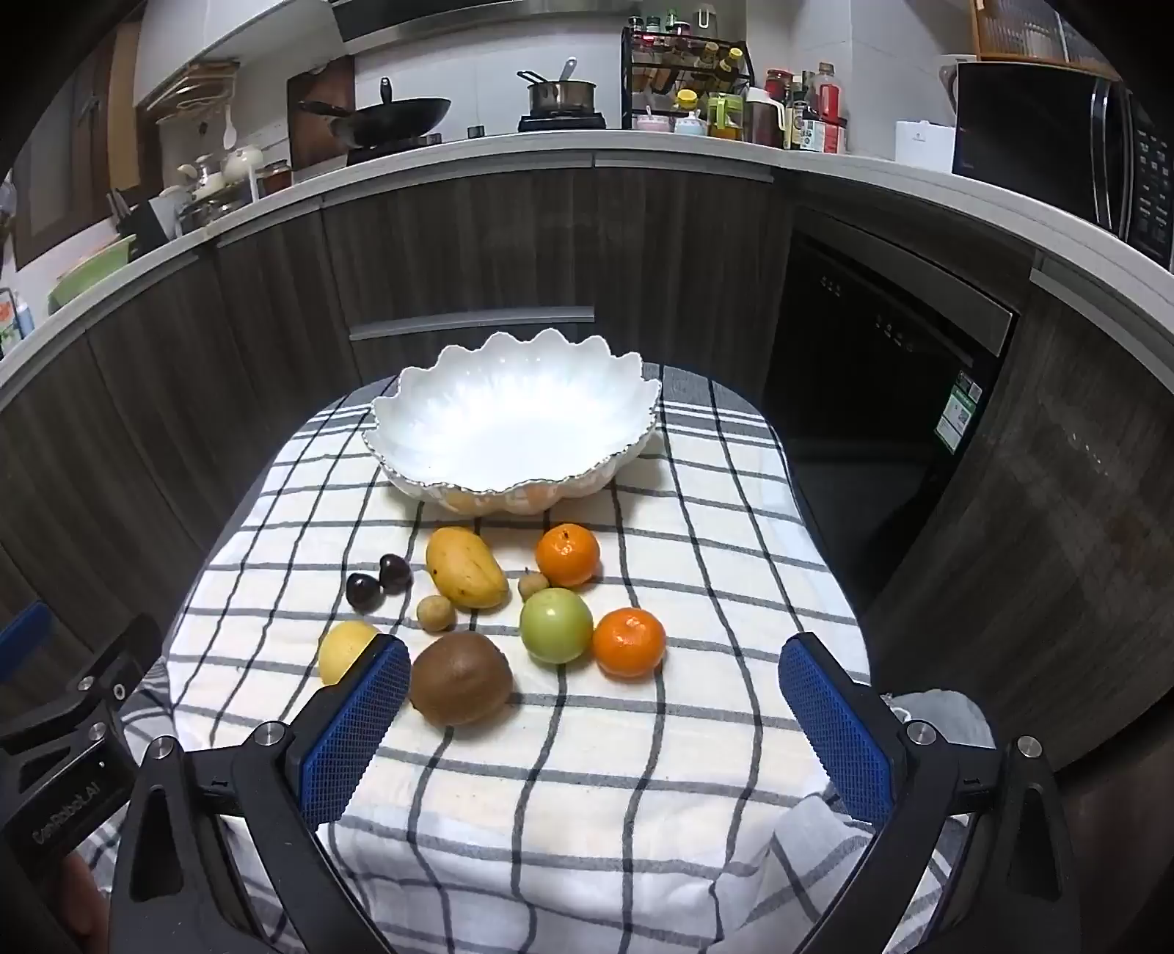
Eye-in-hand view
Question: Is the green apple more than 8 cm in width?
Answer: no

Question: Work out how far the green apple is from the camera's viewpoint. In cm, please.
Answer: 26.9 cm

Question: Work out how far the kiwi at (462, 680) is from the camera's viewpoint. In cm, please.
Answer: 22.8 cm

